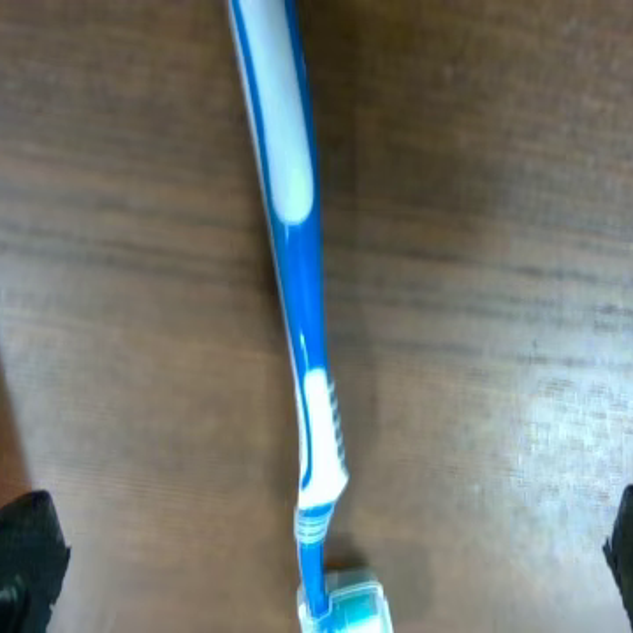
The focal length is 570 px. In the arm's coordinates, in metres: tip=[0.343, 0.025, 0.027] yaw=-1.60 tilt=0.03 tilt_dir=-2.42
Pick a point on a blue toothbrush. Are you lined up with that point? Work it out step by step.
Blue toothbrush: at (343, 605)
Spot straight below the gripper: (335, 419)
Error right in the picture ~ 0.003 m
Error up in the picture ~ -0.067 m
Picture right, in the arm's axes = (cos(yaw), sin(yaw)) = (cos(-1.60), sin(-1.60)) = (-0.029, -1.000)
Picture up, in the arm's axes = (-sin(yaw), cos(yaw)) = (1.000, -0.029)
Move = error right * picture right + error up * picture up = 0.003 * (-0.029, -1.000) + (-0.067) * (1.000, -0.029) = (-0.067, -0.001) m
New position = tip + move = (0.343, 0.025) + (-0.067, -0.001) = (0.276, 0.024) m
Length of the move = sqrt((-0.067)**2 + (-0.001)**2) = 0.067 m
Lined up (within 0.02 m)? 0.067 >= 0.02, so no
